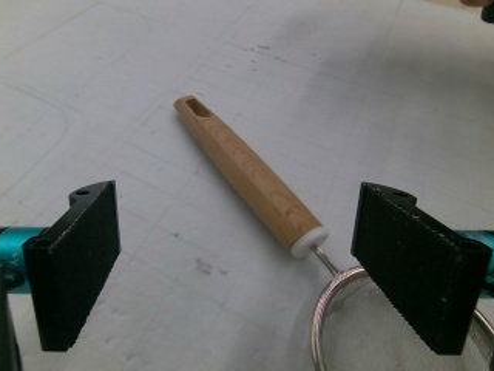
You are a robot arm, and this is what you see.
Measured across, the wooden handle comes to 2 cm.
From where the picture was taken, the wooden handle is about 15 cm away.
